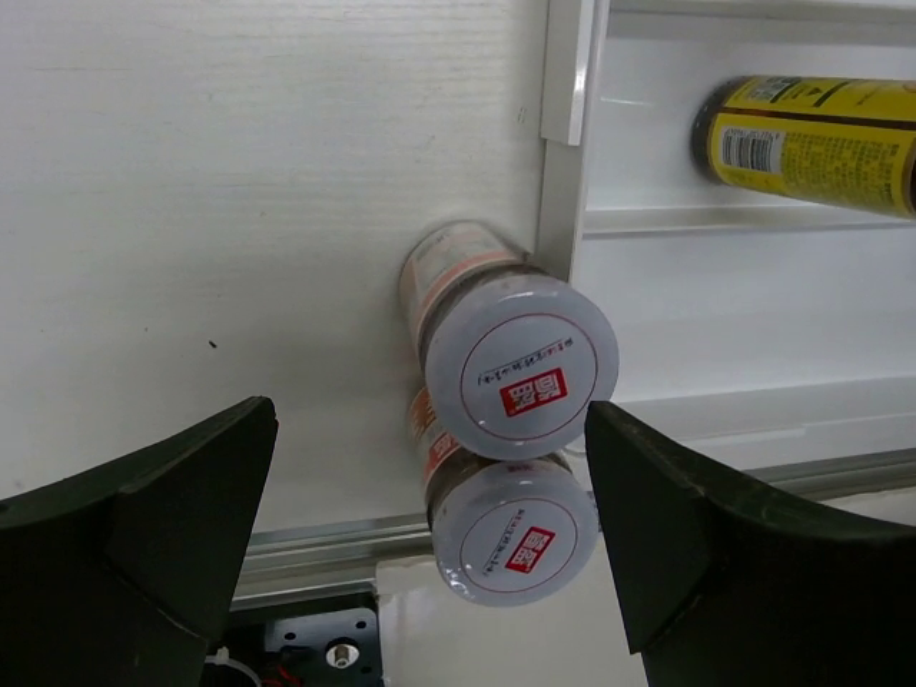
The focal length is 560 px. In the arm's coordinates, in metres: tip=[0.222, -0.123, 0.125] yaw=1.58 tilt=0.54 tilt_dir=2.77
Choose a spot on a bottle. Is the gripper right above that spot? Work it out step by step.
Bottle: at (517, 351)
Going straight down, the gripper lands at: (381, 292)
Gap right in the picture ≈ 0.031 m
Gap up in the picture ≈ 0.007 m (as if seen from straight overhead; perspective puts the point's pixel below the landing spot)
Picture right, in the arm's axes = (cos(yaw), sin(yaw)) = (cos(1.58), sin(1.58)) = (-0.009, 1.000)
Picture up, in the arm's axes = (-sin(yaw), cos(yaw)) = (-1.000, -0.009)
Move = gap right × picture right + gap up × picture up = 0.031 × (-0.009, 1.000) + 0.007 × (-1.000, -0.009) = (-0.007, 0.031) m
Target = tip + move = (0.222, -0.123) + (-0.007, 0.031) = (0.215, -0.092) m
Distance to move = √((-0.007)² + 0.031²) = 0.032 m
Lined up (within 0.02 m)? 0.032 ≥ 0.02, so no
